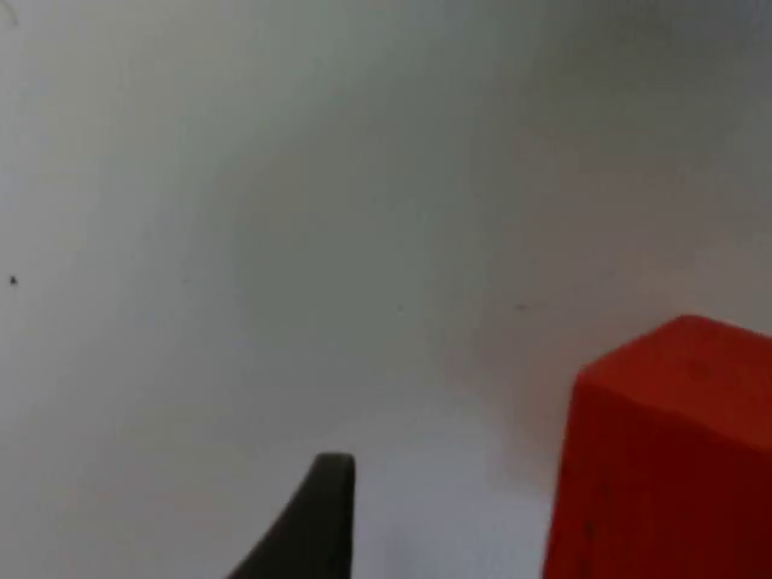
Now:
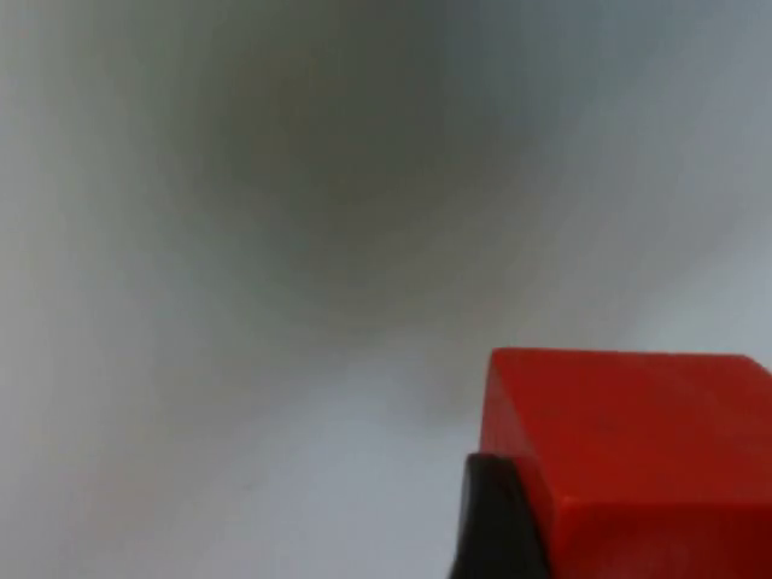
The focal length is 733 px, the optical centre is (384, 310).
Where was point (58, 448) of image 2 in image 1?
[284, 220]
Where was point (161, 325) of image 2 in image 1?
[445, 96]
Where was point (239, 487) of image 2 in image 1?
[467, 326]
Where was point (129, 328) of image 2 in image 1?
[408, 91]
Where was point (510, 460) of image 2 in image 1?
on the gripper
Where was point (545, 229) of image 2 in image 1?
out of view
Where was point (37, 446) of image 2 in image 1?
[261, 212]
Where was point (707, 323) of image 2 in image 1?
out of view
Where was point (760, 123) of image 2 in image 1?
out of view
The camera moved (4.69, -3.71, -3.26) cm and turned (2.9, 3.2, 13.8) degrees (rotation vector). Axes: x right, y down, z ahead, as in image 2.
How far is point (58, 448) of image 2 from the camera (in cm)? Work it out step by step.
In image 1: (284, 220)
Lens distortion: small
Without the rotation = (284, 220) rotated by (-2.9, -3.2, -13.8) degrees = (228, 288)
Disparity in x = 228 - 58 = 170 px
Pixels from centre = 228 - 384 = -156 px
Depth = (focal length × move right - pixels from centre × move ahead) / disparity = (733 × 4.69 - (-156) × (-3.26)) / 170 = (3437.77 - 508.56) / 170 = 2929.21 / 170 = 17.2 cm
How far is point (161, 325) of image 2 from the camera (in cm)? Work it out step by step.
In image 1: (445, 96)
Lens distortion: small
Without the rotation = (445, 96) rotated by (-2.9, -3.2, -13.8) degrees = (356, 132)
Disparity in x = 356 - 161 = 195 px
Pixels from centre = 356 - 384 = -28 px
Depth = (focal length × move right - pixels from centre × move ahead) / disparity = (733 × 4.69 - (-28) × (-3.26)) / 195 = (3437.77 - 91.28) / 195 = 3346.49 / 195 = 17.2 cm
